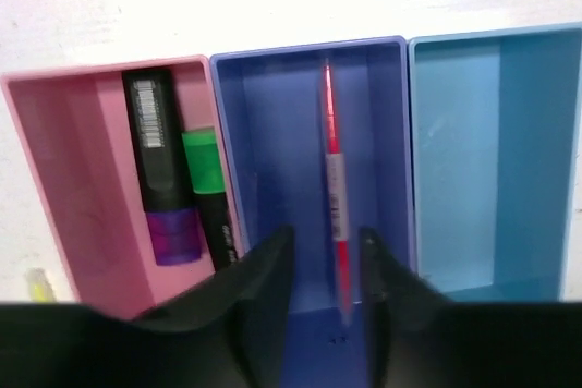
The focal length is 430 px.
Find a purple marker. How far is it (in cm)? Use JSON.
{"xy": [165, 173], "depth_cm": 22.0}
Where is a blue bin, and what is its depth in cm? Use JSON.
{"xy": [267, 141], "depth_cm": 23.7}
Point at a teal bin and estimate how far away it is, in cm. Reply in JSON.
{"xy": [480, 141], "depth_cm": 25.2}
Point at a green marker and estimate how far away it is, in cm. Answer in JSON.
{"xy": [205, 168], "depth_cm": 22.1}
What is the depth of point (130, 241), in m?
0.239
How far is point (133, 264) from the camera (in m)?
0.240
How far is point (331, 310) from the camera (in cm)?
27.3
